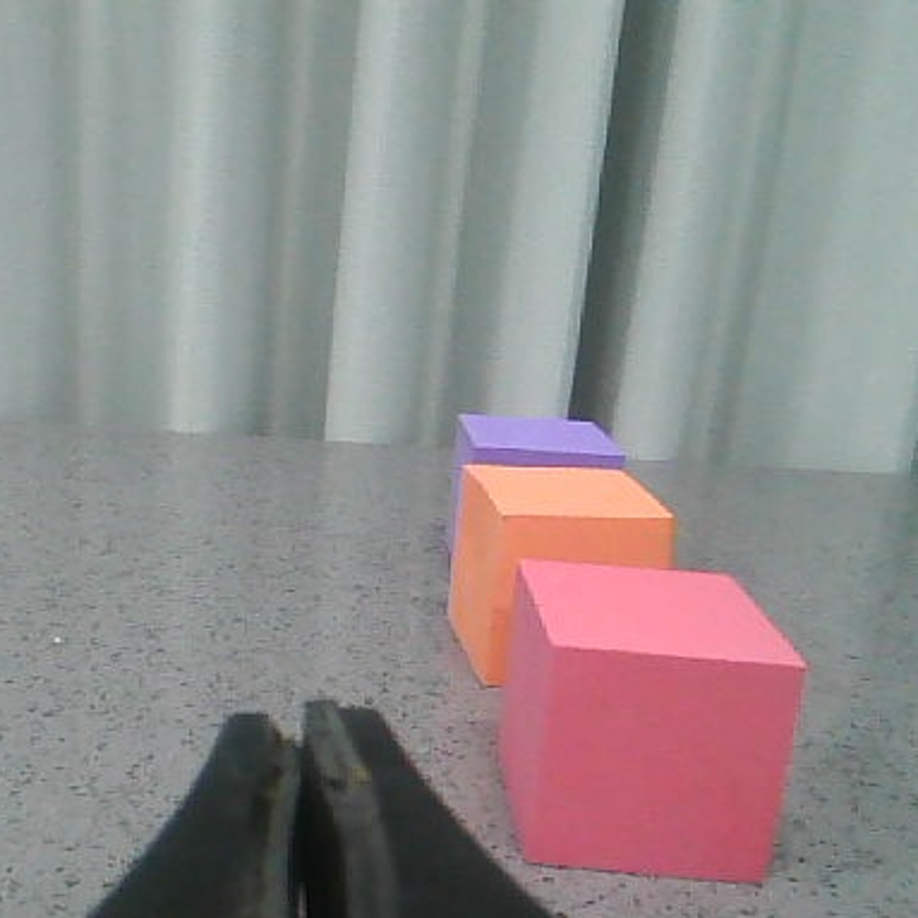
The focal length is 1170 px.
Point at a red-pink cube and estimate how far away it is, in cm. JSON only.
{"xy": [655, 689], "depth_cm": 28.1}
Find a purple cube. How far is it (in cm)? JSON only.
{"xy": [521, 442], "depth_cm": 48.0}
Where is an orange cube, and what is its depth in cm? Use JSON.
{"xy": [521, 514], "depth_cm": 37.6}
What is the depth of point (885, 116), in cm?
66.7
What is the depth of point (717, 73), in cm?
65.3
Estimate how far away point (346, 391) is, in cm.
70.9
